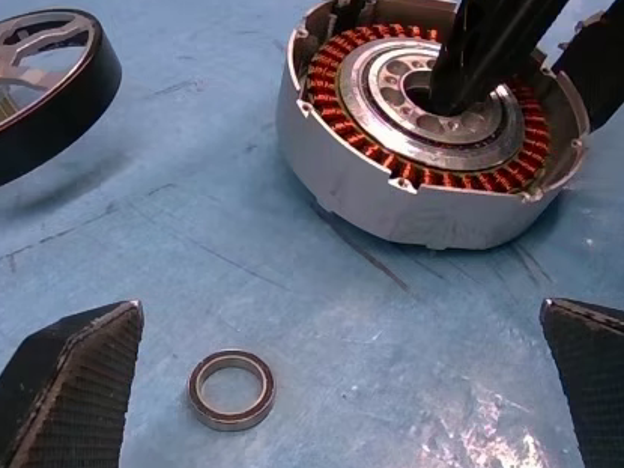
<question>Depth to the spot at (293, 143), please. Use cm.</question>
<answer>Looks like 17 centimetres.</answer>
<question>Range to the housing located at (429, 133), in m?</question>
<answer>Close to 0.17 metres.</answer>
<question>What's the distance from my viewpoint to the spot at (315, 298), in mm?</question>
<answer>160 millimetres, roughly.</answer>
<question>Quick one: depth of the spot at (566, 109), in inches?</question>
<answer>Close to 7 inches.</answer>
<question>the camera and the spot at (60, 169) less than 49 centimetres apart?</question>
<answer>yes</answer>
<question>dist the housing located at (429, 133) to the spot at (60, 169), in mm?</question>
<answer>Just about 120 millimetres.</answer>
